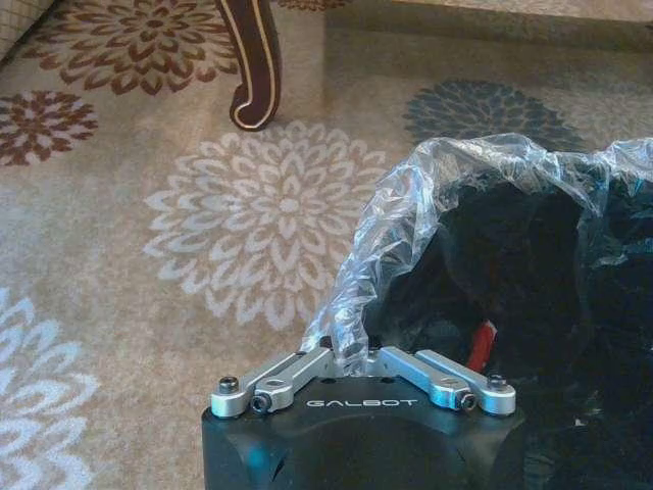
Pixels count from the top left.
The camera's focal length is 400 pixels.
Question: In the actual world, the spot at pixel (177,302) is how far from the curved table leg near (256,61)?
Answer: around 41.5cm

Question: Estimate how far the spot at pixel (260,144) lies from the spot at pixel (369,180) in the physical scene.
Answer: around 21.7cm

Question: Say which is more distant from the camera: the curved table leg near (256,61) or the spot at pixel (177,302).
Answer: the curved table leg near (256,61)

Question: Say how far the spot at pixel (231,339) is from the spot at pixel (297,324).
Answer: around 8.9cm

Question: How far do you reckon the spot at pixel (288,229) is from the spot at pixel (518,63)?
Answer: around 80.0cm

